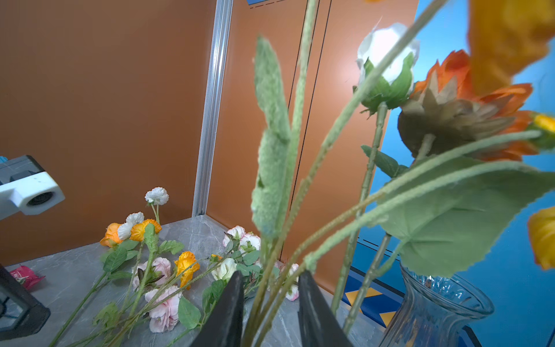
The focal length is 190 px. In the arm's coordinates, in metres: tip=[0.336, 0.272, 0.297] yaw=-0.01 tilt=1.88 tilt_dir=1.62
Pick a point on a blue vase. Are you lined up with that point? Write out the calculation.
Blue vase: pixel (444, 302)
Where the gripper would land if it went straight down: (268, 278)
Gap right in the image ≈ 0.228 m
Gap up in the image ≈ 0.119 m, after correcting for the viewing angle (in raw pixels, the point is below the landing spot)
Image right, in the arm's axes = (cos(yaw), sin(yaw)) = (cos(-0.01), sin(-0.01)) = (1.000, -0.010)
Image up, in the arm's axes = (-sin(yaw), cos(yaw)) = (0.010, 1.000)
Move = gap right × image right + gap up × image up = 0.228 × (1.000, -0.010) + 0.119 × (0.010, 1.000) = (0.229, 0.117) m
Goal = tip + move = (0.336, 0.272) + (0.229, 0.117) = (0.565, 0.389) m
Distance to move = √(0.229² + 0.117²) = 0.257 m
Lined up (within 0.02 m)? 0.257 ≥ 0.02, so no
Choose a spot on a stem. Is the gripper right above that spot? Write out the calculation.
Stem: pixel (382, 109)
Where the gripper would land if it went straight down: (268, 278)
Gap right in the image ≈ 0.072 m
Gap up in the image ≈ 0.069 m
Image right, in the arm's axes = (cos(yaw), sin(yaw)) = (cos(-0.01), sin(-0.01)) = (1.000, -0.010)
Image up, in the arm's axes = (-sin(yaw), cos(yaw)) = (0.010, 1.000)
Move = gap right × image right + gap up × image up = 0.072 × (1.000, -0.010) + 0.069 × (0.010, 1.000) = (0.073, 0.068) m
Goal = tip + move = (0.336, 0.272) + (0.073, 0.068) = (0.409, 0.340) m
Distance to move = √(0.073² + 0.068²) = 0.100 m
Lined up (within 0.02 m)? 0.100 ≥ 0.02, so no
